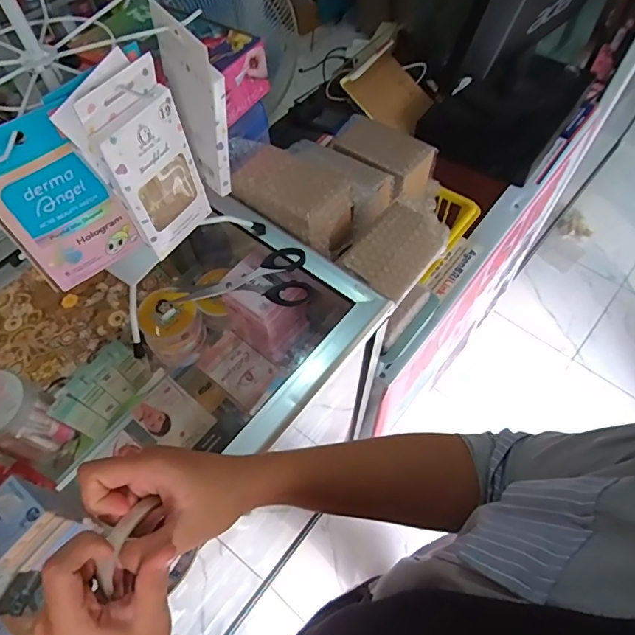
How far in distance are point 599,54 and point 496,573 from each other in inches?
42.80

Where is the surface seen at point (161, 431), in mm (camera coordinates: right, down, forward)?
(-207, 151, 599)

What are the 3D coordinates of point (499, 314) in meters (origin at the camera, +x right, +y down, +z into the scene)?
(0.622, -0.010, 1.576)

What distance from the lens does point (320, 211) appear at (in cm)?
50.3

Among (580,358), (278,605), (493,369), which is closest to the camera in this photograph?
(278,605)

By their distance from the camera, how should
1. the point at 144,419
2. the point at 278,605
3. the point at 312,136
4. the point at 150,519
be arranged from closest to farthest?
the point at 150,519 → the point at 144,419 → the point at 312,136 → the point at 278,605

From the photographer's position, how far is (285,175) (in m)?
0.542

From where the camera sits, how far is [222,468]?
349 millimetres

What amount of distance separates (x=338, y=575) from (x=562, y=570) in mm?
1152

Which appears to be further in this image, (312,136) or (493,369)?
(493,369)

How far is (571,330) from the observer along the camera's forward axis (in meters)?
1.535

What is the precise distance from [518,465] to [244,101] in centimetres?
51.3

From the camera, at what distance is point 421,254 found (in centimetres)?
55.8

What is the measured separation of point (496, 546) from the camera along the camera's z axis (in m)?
0.265

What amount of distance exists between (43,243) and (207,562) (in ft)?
3.820

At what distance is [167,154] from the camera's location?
350 mm

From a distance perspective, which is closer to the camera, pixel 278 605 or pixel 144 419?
pixel 144 419

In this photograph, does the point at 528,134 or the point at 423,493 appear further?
the point at 528,134

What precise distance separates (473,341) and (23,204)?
63.83 inches

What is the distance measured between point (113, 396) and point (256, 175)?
356 millimetres

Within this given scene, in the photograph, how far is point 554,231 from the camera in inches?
65.51

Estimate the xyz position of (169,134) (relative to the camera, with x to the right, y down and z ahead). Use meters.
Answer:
(-0.110, -0.136, 0.342)

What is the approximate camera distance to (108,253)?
390 mm
